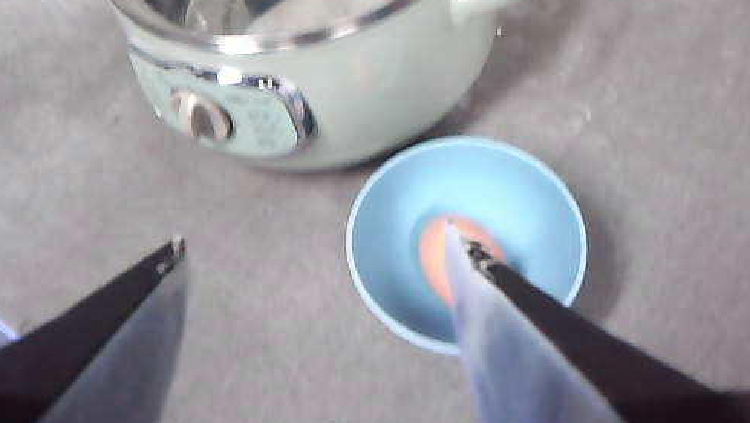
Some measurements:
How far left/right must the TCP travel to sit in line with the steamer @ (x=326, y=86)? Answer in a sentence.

I need to move sideways to line up with the steamer @ (x=326, y=86), and the move is 0.3 cm right.

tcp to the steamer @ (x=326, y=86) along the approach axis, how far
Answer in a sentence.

The axial distance from the jaws to the steamer @ (x=326, y=86) is 23.1 cm.

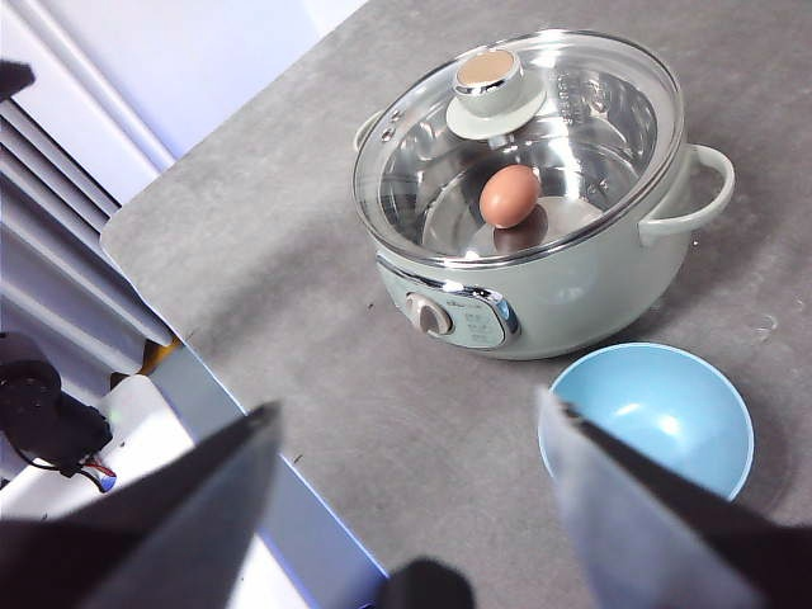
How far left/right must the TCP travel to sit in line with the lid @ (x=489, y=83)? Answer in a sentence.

I need to move sideways to line up with the lid @ (x=489, y=83), and the move is 4.8 cm right.

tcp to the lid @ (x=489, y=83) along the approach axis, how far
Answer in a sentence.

The axial distance from the jaws to the lid @ (x=489, y=83) is 28.1 cm.

